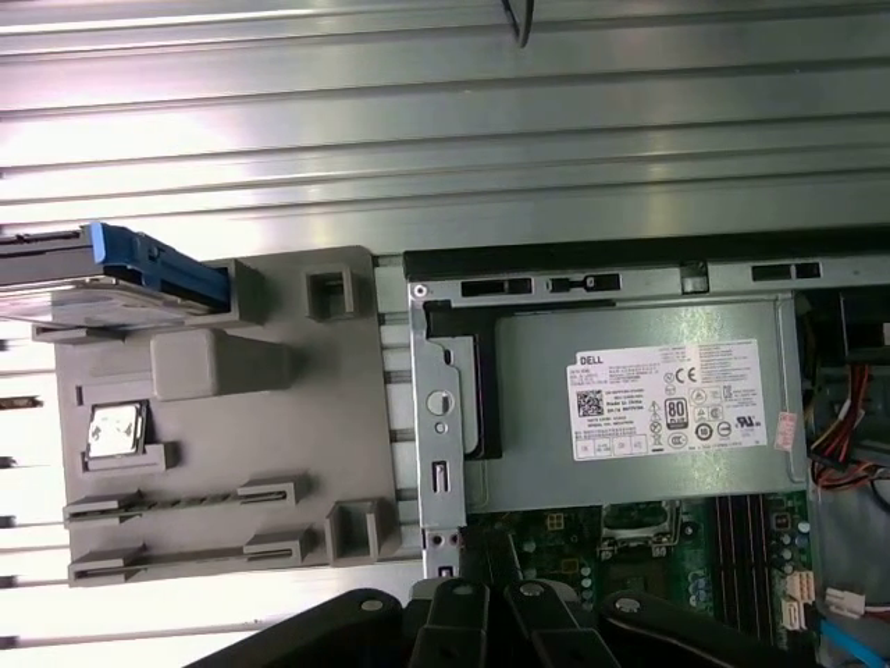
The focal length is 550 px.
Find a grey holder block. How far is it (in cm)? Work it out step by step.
Pixel: (196, 362)
Endpoints: (217, 330), (224, 395)
Size in pixels = √((224 - 217)² + (395 - 330)²) = 65 px
True size ≈ 2.8 cm
Depth = focal length × true size / size in pixels = 550 × 2.8 / 65 = 23.7 cm
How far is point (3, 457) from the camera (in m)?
0.37
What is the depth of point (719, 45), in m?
0.39
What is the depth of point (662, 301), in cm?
21.6
